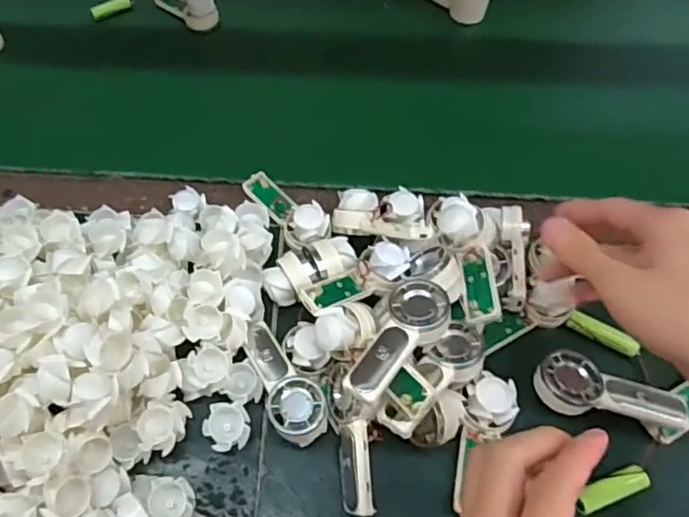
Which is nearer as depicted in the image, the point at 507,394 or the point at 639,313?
the point at 639,313

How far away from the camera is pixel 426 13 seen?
0.790 metres

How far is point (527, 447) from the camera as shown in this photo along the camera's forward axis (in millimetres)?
307

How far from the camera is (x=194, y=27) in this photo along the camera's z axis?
0.655 m

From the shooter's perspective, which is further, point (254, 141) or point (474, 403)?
point (254, 141)

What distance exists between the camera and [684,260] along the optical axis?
0.344 metres

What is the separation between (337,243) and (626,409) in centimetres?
22.3

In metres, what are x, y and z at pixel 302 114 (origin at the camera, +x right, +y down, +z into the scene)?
(-0.062, -0.204, 0.801)

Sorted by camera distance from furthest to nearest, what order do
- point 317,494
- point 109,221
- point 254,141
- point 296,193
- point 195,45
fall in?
point 254,141
point 195,45
point 296,193
point 109,221
point 317,494

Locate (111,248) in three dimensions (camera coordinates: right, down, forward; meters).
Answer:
(-0.188, -0.008, 0.442)

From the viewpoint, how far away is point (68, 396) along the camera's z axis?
1.170 feet

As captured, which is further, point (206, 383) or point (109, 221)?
point (109, 221)

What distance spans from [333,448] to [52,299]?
22.0 centimetres

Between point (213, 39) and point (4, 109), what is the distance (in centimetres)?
27.7

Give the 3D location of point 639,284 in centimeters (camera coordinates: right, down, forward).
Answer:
(15.9, 1.2, 35.2)

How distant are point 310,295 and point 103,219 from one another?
193 millimetres

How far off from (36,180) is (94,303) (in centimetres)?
21.4

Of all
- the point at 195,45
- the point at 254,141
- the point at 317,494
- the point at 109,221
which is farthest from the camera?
the point at 254,141

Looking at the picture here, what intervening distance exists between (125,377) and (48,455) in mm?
66

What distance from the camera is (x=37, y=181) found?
513 millimetres

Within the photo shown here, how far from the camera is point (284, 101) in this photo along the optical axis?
0.790 m

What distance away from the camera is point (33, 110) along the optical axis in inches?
23.59

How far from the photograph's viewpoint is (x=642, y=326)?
34.9 cm
